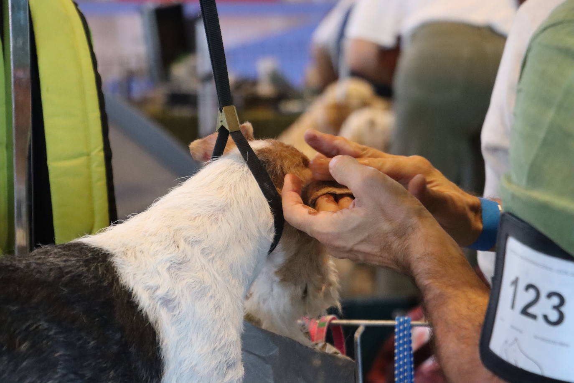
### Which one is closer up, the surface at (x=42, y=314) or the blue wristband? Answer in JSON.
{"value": "surface at (x=42, y=314)"}

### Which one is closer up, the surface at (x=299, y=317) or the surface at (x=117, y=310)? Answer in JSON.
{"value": "surface at (x=117, y=310)"}

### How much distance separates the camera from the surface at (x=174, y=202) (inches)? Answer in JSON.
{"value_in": 31.1}

